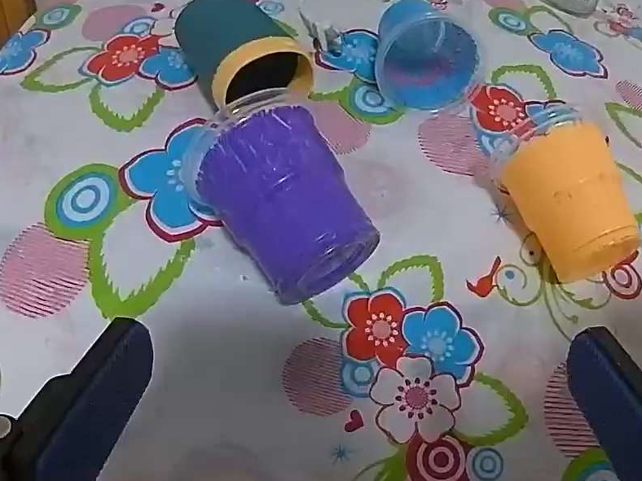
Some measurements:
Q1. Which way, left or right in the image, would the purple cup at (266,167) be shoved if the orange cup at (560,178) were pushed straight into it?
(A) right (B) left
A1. B

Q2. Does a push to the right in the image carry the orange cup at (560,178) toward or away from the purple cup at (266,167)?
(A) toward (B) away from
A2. B

